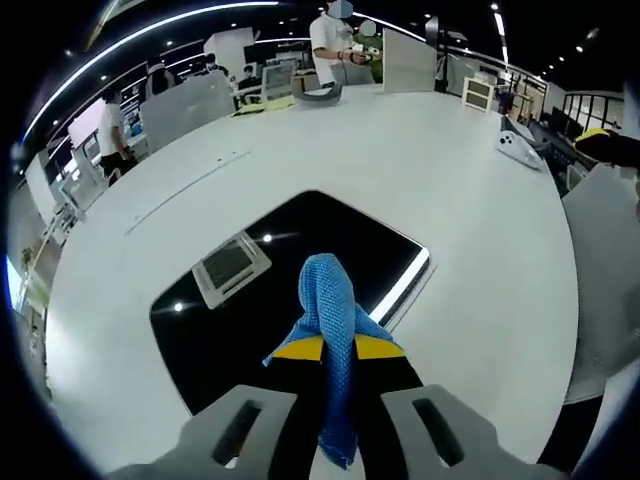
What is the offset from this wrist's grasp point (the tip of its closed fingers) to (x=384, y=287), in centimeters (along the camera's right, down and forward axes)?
(4.2, -1.8, 3.0)

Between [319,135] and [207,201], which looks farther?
[319,135]

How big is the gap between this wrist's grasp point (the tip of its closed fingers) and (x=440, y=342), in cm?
8.2

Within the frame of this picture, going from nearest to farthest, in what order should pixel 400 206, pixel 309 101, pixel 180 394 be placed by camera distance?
pixel 180 394 < pixel 400 206 < pixel 309 101

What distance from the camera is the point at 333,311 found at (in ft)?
0.361

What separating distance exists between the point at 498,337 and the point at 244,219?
27.5cm

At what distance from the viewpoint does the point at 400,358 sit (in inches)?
3.12

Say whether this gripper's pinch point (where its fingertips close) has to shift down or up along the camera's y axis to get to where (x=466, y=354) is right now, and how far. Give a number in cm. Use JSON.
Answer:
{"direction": "down", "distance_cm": 2.9}

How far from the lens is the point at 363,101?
2.125 feet

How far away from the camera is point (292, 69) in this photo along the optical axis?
1.879 meters

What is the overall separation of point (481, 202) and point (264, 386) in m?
0.297

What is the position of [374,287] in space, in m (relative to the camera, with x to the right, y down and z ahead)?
(0.032, 0.032, 0.155)

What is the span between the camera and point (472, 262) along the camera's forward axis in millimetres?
167

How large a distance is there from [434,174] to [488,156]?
21.8cm

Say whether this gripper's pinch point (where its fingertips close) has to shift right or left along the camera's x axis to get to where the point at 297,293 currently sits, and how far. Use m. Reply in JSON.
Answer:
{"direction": "left", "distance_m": 0.023}

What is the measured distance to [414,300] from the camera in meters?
0.149

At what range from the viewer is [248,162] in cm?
32.7

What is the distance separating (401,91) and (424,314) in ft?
3.896

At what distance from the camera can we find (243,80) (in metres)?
2.970

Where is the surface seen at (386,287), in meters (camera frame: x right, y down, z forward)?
(0.041, 0.032, 0.154)

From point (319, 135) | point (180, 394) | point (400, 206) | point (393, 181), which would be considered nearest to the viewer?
point (180, 394)

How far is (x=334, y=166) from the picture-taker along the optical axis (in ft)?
0.950

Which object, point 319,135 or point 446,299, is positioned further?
point 319,135

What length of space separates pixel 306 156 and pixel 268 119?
1.174 feet

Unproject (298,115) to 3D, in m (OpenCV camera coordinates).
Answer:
(-0.098, -0.379, 0.531)

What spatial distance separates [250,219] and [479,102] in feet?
4.490
